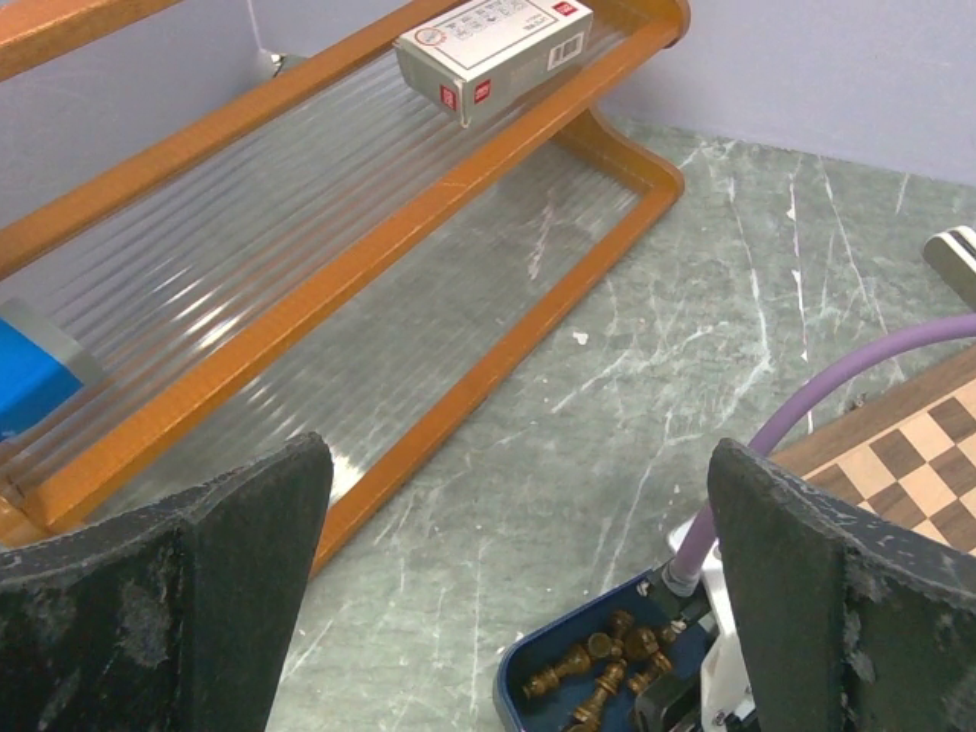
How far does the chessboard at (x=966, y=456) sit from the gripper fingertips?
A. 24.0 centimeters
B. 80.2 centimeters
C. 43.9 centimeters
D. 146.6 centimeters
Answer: C. 43.9 centimeters
